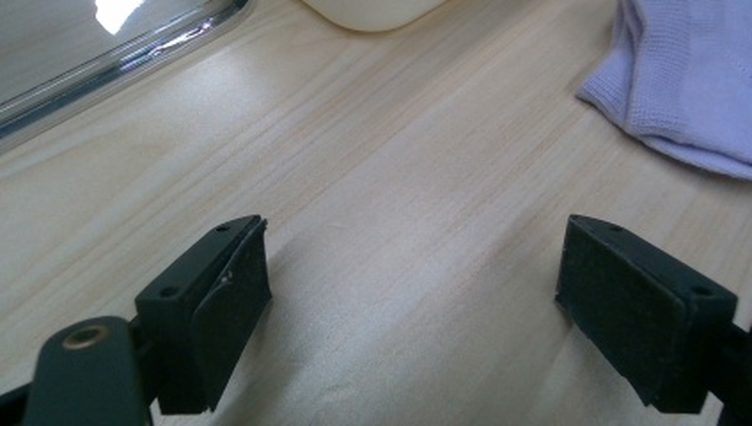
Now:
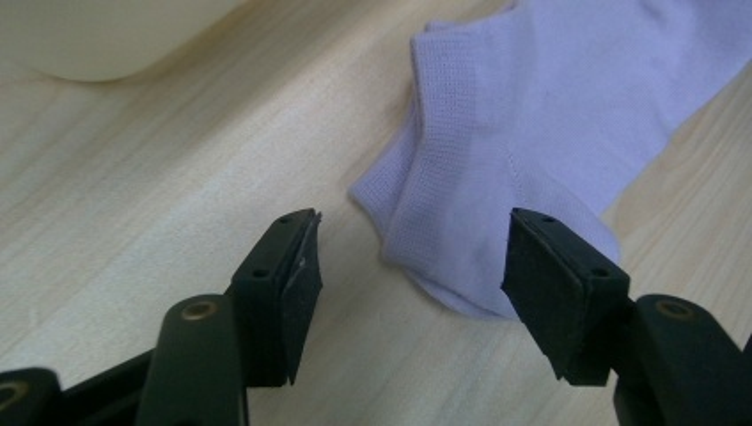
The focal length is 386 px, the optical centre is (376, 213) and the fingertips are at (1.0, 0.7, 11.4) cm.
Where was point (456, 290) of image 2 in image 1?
[719, 148]
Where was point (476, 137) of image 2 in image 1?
[693, 33]
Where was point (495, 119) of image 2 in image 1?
[709, 17]
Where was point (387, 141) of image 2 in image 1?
[600, 61]
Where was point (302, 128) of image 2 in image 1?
[523, 58]
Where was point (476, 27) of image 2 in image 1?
out of view
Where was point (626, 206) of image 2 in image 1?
out of view
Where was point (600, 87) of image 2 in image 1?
out of view
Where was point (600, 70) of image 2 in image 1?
out of view
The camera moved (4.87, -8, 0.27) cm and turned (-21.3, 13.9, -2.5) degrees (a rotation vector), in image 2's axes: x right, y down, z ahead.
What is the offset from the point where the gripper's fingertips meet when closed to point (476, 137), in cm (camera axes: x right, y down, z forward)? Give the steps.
In image 1: (693, 33)
Lens distortion: small
With the camera's turn undone = (693, 33) rotated by (21.3, -13.9, 2.5) degrees = (627, -117)
Parallax in y = -117 - 137 = -254 px
Pixels from centre = -117 - 213 = -330 px
Depth = (focal length · move down - pixels from centre · move ahead) / parallax = (386 · (-8) - (-330) · 0.27) / (-254) = (-3088 - (-89.1)) / (-254) = -2998.9 / (-254) = 11.8 cm
Right of the camera = (x - centre x) · depth / focal length = (476 - 376) · 11.8 / 386 = 3.1 cm
Down from the camera = (y - centre y) · depth / focal length = (137 - 213) · 11.8 / 386 = -2.3 cm
Offset = (right, down, depth) - fingertips = (3.1, -2.3, 11.8) - (1.0, 0.7, 11.4) = (2.1, -3.0, 0.4) cm
Between the fingers? no
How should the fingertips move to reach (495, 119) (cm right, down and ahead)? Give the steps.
In image 1: (709, 17)
Lens distortion: small
With the camera's turn undone = (709, 17) rotated by (21.3, -13.9, 2.5) degrees = (647, -134)
Parallax in y = -134 - 119 = -253 px
Pixels from centre = -134 - 213 = -347 px
Depth = (focal length · move down - pixels from centre · move ahead) / parallax = (386 · (-8) - (-347) · 0.27) / (-253) = (-3088 - (-93.69)) / (-253) = -2994.31 / (-253) = 11.8 cm
Right of the camera = (x - centre x) · depth / focal length = (495 - 376) · 11.8 / 386 = 3.6 cm
Down from the camera = (y - centre y) · depth / focal length = (119 - 213) · 11.8 / 386 = -2.9 cm
Offset = (right, down, depth) - fingertips = (3.6, -2.9, 11.8) - (1.0, 0.7, 11.4) = (2.6, -3.6, 0.4) cm
Between the fingers? no
